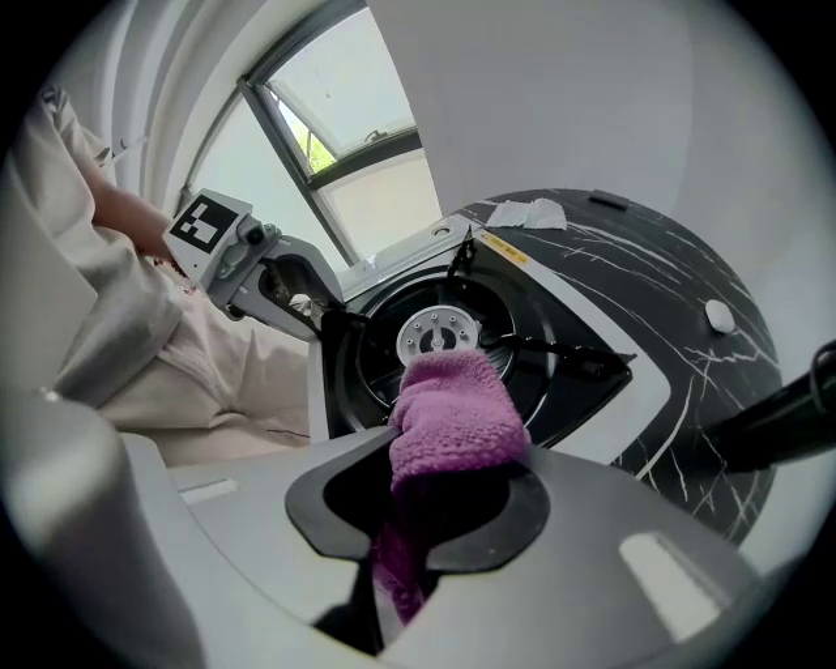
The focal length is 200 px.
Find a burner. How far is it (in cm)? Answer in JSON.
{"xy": [438, 339], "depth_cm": 16.8}
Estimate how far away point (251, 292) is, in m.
0.16
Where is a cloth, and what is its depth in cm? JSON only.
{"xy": [450, 410], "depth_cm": 7.7}
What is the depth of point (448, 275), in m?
0.18
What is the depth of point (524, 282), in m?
0.16
